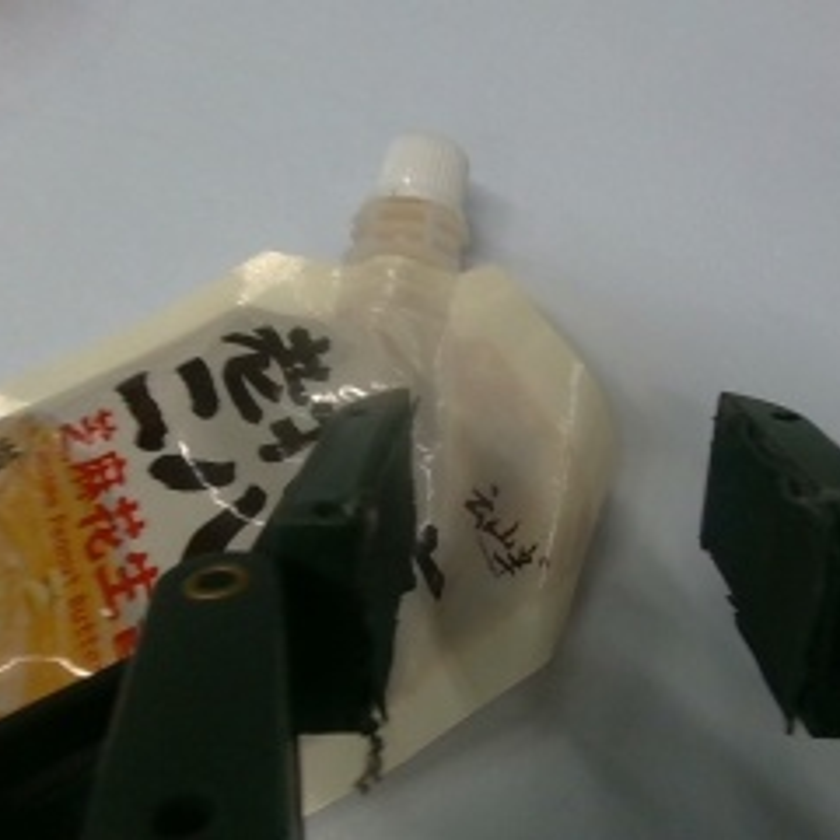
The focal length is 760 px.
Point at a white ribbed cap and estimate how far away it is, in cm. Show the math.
Location: (428, 166)
Endpoints: (386, 160), (464, 178)
Size in pixels = √((464 - 386)² + (178 - 160)²) = 80 px
Actual size ≈ 1.5 cm
Depth = focal length × actual size / size in pixels = 760 × 1.5 / 80 = 14.2 cm
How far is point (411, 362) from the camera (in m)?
0.128
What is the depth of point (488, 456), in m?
0.116
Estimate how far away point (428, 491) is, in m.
0.117
